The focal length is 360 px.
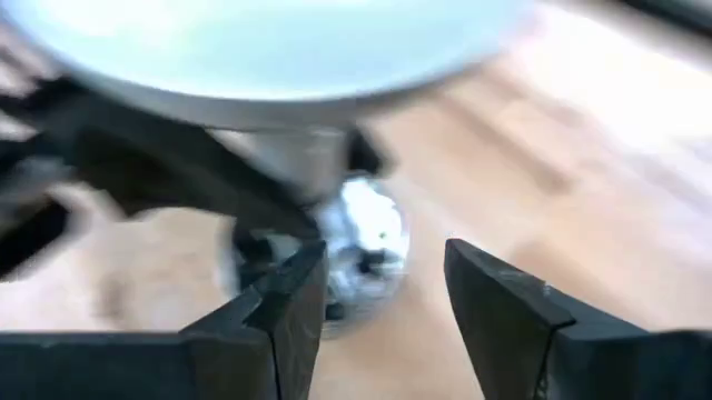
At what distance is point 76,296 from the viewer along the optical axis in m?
0.205

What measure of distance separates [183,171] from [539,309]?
9.8 centimetres

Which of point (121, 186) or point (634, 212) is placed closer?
point (121, 186)

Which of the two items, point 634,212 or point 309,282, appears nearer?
point 309,282

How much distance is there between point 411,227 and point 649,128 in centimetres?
18.0

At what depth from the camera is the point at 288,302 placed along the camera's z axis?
2.69 inches

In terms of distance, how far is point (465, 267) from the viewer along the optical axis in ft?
0.302

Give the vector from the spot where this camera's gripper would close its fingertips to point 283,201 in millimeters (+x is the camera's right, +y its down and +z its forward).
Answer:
(-34, -18, 7)

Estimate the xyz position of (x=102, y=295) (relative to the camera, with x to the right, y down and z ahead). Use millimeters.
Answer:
(-143, 54, 204)

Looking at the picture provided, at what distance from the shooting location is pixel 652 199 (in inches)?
8.48

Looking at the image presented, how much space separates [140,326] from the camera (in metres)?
0.194

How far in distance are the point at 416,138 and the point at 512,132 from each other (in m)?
0.065

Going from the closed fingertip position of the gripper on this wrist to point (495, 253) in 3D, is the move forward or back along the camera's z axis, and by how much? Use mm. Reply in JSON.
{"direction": "forward", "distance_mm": 94}

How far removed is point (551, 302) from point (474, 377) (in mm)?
124

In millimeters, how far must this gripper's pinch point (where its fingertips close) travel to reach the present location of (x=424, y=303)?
93

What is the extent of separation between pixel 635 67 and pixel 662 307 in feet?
0.625

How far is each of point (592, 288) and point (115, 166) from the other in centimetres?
22.0

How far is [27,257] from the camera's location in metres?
0.121

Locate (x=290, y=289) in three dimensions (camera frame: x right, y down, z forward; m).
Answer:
(-0.013, 0.018, 0.074)

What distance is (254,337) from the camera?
0.188ft

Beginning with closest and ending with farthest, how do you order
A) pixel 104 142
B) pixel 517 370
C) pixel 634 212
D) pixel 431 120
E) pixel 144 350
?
pixel 144 350 → pixel 517 370 → pixel 104 142 → pixel 634 212 → pixel 431 120

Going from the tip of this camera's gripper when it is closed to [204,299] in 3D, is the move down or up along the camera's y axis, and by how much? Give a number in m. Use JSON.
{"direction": "down", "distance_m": 0.036}

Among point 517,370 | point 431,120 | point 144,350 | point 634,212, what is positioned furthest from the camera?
point 431,120

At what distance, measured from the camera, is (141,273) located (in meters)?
0.209

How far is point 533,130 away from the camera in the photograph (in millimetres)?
248

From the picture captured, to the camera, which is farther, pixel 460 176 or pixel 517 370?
pixel 460 176

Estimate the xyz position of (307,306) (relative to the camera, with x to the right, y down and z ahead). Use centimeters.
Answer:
(-1.0, 2.3, 7.7)
